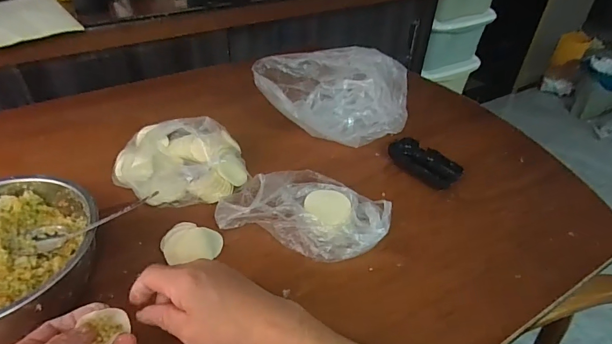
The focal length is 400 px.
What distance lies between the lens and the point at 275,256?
0.47 meters

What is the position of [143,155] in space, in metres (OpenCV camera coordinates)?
(-0.220, -0.023, 0.530)

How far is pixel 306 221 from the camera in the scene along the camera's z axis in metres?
0.47

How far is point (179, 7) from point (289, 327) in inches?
34.27

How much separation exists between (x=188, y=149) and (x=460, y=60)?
1.41 meters

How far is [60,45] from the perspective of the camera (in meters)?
0.75

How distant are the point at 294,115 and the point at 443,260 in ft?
0.94

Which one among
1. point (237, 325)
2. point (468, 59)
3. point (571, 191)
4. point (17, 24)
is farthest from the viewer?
point (468, 59)

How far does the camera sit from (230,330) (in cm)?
31.4

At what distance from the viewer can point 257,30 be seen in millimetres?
1016

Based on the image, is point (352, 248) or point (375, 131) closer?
point (352, 248)

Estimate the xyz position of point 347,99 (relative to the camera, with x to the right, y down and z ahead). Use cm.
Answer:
(7.1, -12.3, 67.9)

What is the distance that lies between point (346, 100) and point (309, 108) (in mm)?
69

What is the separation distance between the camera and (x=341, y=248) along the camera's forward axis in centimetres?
46.3

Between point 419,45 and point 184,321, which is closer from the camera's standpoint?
point 184,321

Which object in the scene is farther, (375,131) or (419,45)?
(419,45)

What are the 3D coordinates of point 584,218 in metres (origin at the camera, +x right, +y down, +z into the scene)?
(0.379, 0.063, 0.548)

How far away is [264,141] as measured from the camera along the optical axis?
2.327 ft

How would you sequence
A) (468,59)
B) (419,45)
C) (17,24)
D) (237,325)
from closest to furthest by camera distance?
(237,325)
(17,24)
(419,45)
(468,59)

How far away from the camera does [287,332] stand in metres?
0.31

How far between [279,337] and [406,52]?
1.28 m

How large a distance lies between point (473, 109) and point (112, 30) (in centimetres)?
72.9

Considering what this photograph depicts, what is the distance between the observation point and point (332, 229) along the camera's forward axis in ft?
1.54
